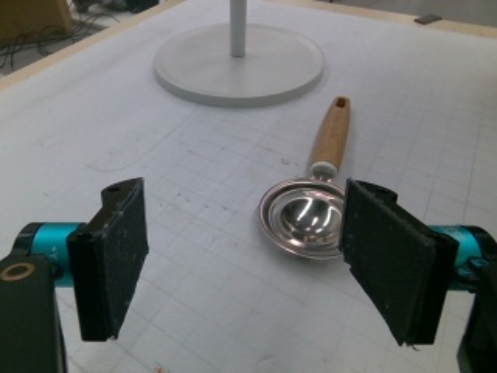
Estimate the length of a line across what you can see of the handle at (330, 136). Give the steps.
Actual size ≈ 2.3 cm
Endpoints: (318, 133), (345, 140)
Apparent size = √((345 - 318)² + (140 - 133)²) = 28 px
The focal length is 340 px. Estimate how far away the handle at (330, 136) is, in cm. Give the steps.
Depth = focal length · actual size / apparent size = 340 · 2.3 / 28 = 27.9 cm
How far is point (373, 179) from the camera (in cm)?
27.3
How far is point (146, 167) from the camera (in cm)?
29.2
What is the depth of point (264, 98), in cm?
34.9
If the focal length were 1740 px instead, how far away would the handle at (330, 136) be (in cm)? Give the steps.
Depth = focal length · actual size / apparent size = 1740 · 2.3 / 28 = 142.9 cm
